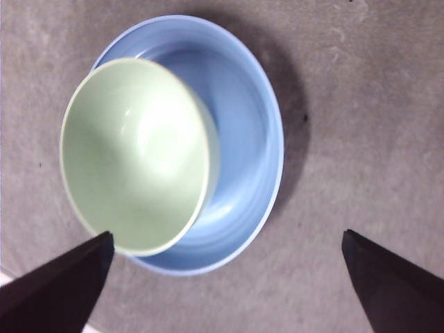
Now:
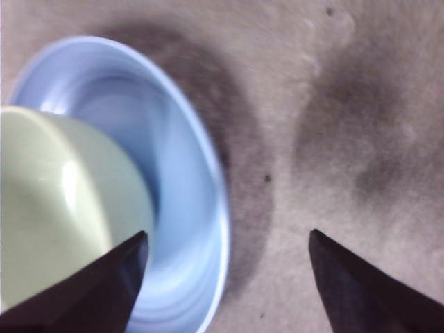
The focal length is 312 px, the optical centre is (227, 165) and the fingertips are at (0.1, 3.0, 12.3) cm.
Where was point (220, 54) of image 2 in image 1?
[271, 30]
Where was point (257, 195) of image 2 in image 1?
[297, 132]
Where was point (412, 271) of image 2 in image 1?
[410, 170]
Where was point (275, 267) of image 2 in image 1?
[310, 185]
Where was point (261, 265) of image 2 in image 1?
[299, 185]
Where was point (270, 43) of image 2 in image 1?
[309, 20]
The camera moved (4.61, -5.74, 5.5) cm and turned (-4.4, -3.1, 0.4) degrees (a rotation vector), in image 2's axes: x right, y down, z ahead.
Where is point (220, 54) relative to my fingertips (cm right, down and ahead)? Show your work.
Match in image 1: (271, 30)
Lens distortion: small
Corrected for the turn = (271, 30) rotated by (4.4, 3.1, -0.4) degrees = (289, -1)
Disparity in x = 289 − 220 = 69 px
Pixels from centre = 289 − 227 = 62 px
Depth = (focal length × move right − pixels from centre × move ahead) / disparity = (312 × 4.61 − 62 × 5.5) / 69 = (1438.32 − 341) / 69 = 1097.32 / 69 = 15.9 cm
Right of the camera = (x − centre x) × depth / focal length = (220 − 227) × 15.9 / 312 = -0.4 cm
Down from the camera = (y − centre y) × depth / focal length = (54 − 165) × 15.9 / 312 = -5.7 cm
From the fingertips = (right, down, depth) − fingertips = (-0.4, -5.7, 15.9) − (0.1, 3.0, 12.3) = (-0.5, -8.7, 3.6) cm
Is that point where the fingertips would close? no
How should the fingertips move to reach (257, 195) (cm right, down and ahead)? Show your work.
Match in image 1: (297, 132)
Lens distortion: small
Corrected for the turn = (297, 132) rotated by (4.4, 3.1, -0.4) degrees = (316, 106)
Disparity in y = 106 − 195 = -89 px
Pixels from centre = 106 − 165 = -59 px
Depth = (focal length × move down − pixels from centre × move ahead) / disparity = (312 × (-5.74) − (-59) × 5.5) / (-89) = (-1790.88 − (-324.5)) / (-89) = -1466.38 / (-89) = 16.5 cm
Right of the camera = (x − centre x) × depth / focal length = (257 − 227) × 16.5 / 312 = 1.6 cm
Down from the camera = (y − centre y) × depth / focal length = (195 − 165) × 16.5 / 312 = 1.6 cm
From the fingertips = (right, down, depth) − fingertips = (1.6, 1.6, 16.5) − (0.1, 3.0, 12.3) = (1.5, -1.4, 4.2) cm
Is that point where the fingertips would close? no
